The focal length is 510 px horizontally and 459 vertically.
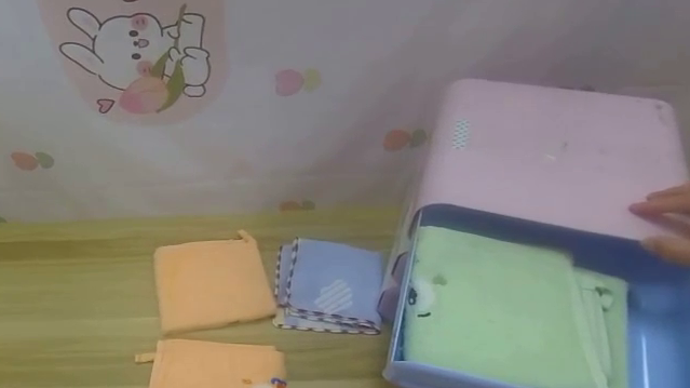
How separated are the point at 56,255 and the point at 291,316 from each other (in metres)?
0.317

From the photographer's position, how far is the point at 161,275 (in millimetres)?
574

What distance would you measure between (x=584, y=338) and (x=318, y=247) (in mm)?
303

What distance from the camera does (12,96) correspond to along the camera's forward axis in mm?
478

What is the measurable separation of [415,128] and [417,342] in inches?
12.86

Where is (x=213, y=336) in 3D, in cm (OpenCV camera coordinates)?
(-13.9, 17.2, 52.7)

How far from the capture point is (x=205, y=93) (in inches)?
21.52

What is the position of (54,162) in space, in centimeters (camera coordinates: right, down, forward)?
(-34.0, -4.6, 55.0)

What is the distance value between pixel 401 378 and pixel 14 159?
49.5 centimetres

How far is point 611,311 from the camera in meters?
0.442

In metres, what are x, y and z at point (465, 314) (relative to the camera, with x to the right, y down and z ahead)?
(0.088, 0.101, 0.411)

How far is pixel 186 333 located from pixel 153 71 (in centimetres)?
31.4

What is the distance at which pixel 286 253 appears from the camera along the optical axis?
2.059 ft

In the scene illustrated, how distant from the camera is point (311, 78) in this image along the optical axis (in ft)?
1.861

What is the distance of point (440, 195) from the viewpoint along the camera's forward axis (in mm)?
458

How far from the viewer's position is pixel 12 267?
555mm

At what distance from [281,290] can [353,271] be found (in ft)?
0.292

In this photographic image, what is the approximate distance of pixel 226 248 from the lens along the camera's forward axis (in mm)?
626
